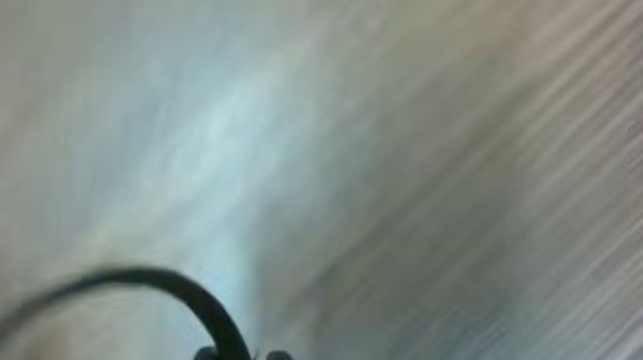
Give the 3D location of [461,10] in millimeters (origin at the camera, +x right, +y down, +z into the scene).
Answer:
(54, -66, 244)

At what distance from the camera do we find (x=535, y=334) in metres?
0.243

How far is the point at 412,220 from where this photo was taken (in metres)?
0.242

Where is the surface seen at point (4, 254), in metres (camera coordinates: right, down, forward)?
(-0.129, 0.031, 0.239)

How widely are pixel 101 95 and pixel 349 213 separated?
4.34 inches

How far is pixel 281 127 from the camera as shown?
0.242 meters

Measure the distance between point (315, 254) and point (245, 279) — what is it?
2.9cm

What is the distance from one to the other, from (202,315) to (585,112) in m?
0.167

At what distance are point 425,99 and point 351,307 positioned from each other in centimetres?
8.6

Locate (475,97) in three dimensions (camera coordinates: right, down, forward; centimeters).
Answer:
(5.9, -3.2, 24.4)

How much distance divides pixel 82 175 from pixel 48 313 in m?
0.057

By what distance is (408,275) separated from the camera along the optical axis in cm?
24.2

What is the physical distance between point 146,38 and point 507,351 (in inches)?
7.30

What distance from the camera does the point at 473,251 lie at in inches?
9.56

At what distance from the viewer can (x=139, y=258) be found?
24.0cm

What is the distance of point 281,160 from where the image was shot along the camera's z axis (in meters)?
0.242

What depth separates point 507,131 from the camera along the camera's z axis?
24.4 cm

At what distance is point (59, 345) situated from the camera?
0.239 m
